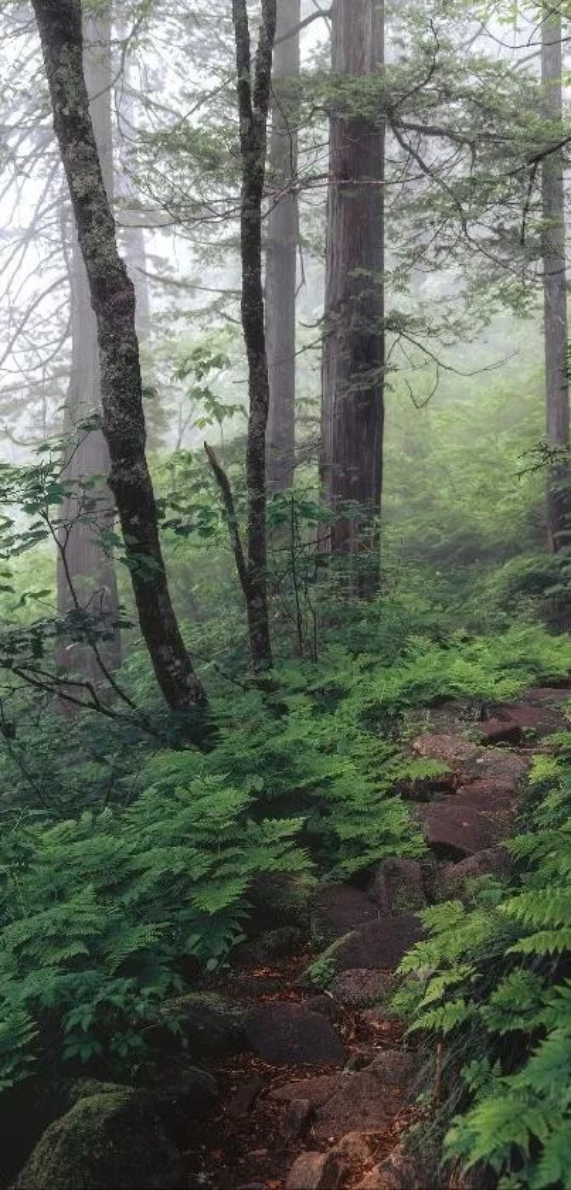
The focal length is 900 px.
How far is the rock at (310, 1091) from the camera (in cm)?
310.4
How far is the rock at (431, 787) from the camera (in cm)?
545.7
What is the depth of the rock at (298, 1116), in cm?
292.2
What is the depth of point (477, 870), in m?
4.305
